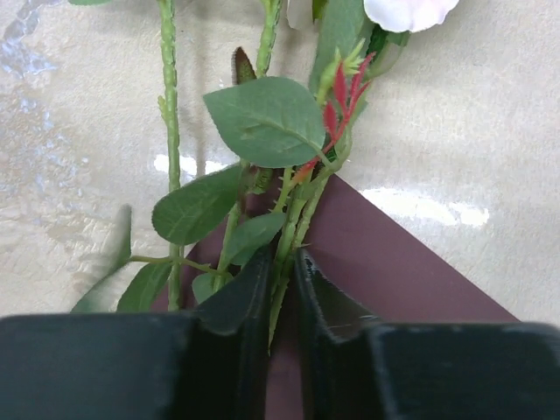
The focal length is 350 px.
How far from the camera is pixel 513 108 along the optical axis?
0.15 m

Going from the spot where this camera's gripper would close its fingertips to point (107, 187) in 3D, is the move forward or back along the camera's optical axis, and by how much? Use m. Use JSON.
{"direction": "forward", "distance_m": 0.020}

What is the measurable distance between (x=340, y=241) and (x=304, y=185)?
43 millimetres

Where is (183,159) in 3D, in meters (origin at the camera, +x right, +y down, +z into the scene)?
(-0.050, -0.027, 0.165)

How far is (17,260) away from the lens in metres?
0.18

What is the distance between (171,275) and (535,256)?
160 mm

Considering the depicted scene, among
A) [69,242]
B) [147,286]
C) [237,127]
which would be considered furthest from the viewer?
[69,242]

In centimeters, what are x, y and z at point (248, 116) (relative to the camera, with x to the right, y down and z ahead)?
(-1.1, -2.8, 9.7)

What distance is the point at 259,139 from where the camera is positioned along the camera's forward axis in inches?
3.95

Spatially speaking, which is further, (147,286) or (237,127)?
(147,286)

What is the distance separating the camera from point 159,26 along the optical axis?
0.539 ft

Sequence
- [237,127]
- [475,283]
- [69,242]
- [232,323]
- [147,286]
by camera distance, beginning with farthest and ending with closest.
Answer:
1. [69,242]
2. [475,283]
3. [147,286]
4. [237,127]
5. [232,323]

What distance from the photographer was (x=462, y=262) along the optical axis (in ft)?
0.50

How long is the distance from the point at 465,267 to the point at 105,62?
19.6cm

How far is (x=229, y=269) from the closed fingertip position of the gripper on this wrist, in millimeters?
24

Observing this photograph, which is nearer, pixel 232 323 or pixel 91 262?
pixel 232 323

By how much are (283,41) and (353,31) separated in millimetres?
58

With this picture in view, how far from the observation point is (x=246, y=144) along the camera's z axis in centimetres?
10.1

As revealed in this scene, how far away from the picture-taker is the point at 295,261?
5.36 inches

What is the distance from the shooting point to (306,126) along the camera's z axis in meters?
0.10

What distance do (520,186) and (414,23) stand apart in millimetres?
89

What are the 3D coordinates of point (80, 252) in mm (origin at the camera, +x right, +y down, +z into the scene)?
(-104, 19, 172)

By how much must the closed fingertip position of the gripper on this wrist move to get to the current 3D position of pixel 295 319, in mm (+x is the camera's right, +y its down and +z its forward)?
(5, 31, 11)

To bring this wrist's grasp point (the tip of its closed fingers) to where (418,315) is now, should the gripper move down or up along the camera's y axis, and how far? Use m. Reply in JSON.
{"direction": "down", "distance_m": 0.027}

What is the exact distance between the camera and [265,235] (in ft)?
0.41

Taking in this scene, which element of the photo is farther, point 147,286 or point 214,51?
point 214,51

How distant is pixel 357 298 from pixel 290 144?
0.09 m
